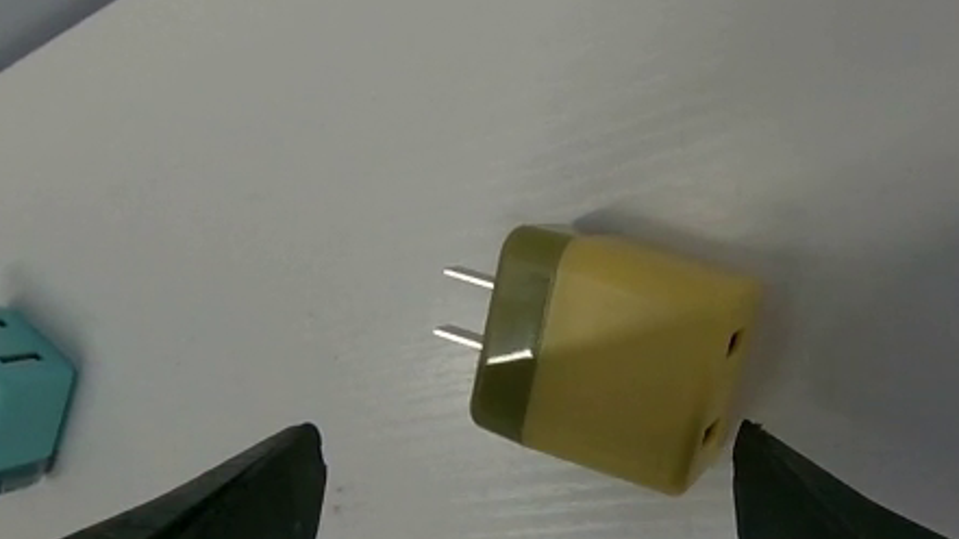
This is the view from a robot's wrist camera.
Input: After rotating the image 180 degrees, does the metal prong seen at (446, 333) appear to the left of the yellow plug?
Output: no
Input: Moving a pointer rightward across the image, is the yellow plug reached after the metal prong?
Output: yes
